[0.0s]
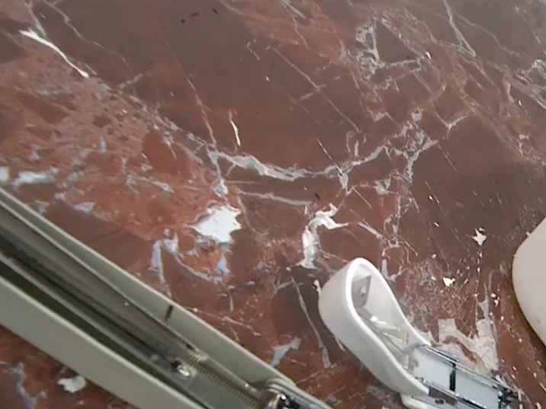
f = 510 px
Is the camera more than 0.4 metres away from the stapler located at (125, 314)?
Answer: No.
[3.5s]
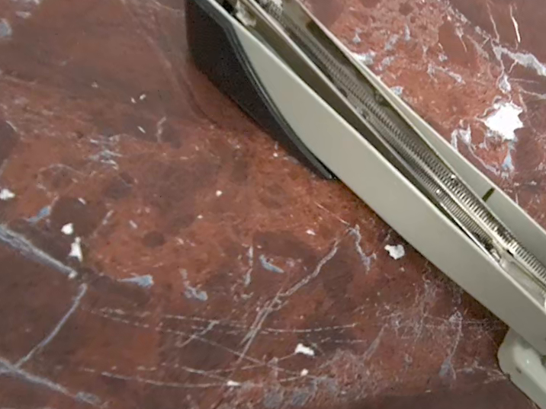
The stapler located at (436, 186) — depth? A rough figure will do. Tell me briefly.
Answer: 0.14 metres from the camera.
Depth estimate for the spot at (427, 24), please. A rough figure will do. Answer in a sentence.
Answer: It's roughly 0.21 metres from the lens.
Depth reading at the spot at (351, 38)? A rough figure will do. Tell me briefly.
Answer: Roughly 0.19 metres.
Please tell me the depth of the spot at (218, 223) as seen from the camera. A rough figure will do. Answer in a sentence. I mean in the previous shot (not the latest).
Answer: The spot at (218, 223) sits about 0.22 metres away.
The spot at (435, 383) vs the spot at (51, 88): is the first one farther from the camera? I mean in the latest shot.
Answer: No.
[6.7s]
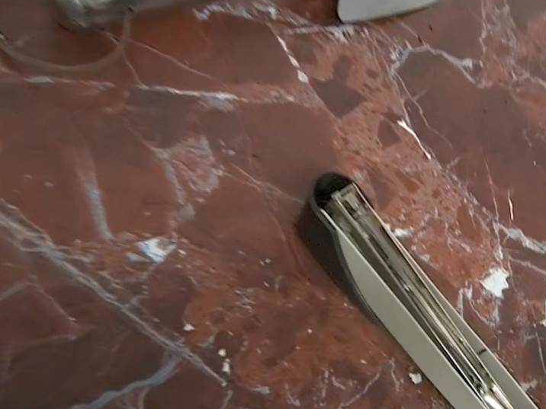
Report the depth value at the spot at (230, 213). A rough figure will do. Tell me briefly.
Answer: Looks like 0.24 metres.
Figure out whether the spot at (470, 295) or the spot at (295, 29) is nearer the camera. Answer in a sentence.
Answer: That would be the spot at (470, 295).
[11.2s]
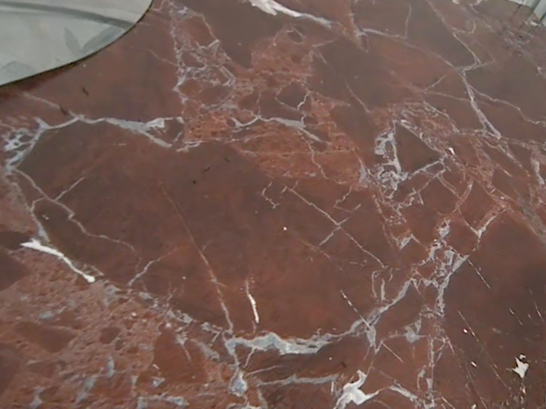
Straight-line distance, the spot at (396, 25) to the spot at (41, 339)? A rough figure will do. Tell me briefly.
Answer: Somewhere around 0.37 metres.
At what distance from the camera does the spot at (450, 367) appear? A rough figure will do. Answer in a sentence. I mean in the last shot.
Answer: The depth is 0.24 metres.
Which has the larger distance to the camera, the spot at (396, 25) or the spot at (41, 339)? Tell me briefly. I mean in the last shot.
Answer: The spot at (396, 25).
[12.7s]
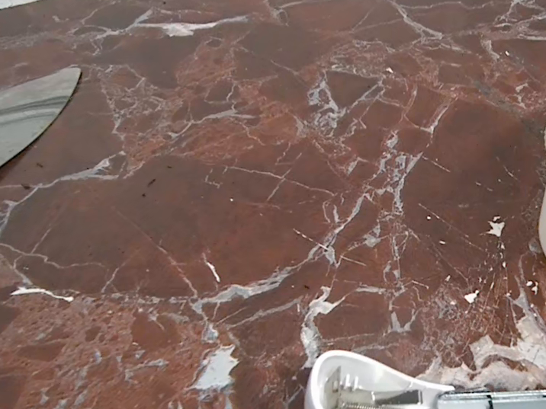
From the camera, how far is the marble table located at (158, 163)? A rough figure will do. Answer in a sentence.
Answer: It's 0.33 metres away.
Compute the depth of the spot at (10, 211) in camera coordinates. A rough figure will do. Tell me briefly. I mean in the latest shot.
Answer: 0.31 metres or so.
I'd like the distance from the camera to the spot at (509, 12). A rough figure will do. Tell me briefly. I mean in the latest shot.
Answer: Somewhere near 0.45 metres.
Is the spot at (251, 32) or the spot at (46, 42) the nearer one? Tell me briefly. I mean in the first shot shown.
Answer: Looks like the spot at (46, 42).
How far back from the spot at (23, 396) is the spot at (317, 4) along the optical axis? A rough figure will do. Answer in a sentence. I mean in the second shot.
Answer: It's 0.07 metres farther away.
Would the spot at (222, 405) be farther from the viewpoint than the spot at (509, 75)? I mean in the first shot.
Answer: No.
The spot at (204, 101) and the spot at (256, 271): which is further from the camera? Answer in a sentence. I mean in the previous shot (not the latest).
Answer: The spot at (204, 101) is more distant.
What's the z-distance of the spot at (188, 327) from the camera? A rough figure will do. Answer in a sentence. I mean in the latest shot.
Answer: I'd estimate 0.24 metres.
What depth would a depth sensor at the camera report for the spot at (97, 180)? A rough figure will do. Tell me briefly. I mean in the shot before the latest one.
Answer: Maybe 0.25 metres.
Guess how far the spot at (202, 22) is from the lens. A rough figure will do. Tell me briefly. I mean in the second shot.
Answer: About 0.16 metres.
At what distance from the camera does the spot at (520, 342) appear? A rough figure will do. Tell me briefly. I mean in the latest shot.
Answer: About 0.21 metres from the camera.
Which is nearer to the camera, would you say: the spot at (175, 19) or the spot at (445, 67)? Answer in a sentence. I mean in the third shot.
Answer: The spot at (175, 19) sits closer.
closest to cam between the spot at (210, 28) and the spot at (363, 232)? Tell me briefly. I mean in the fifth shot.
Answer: The spot at (363, 232), I think.
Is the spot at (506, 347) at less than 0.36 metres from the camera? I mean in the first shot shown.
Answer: Yes.
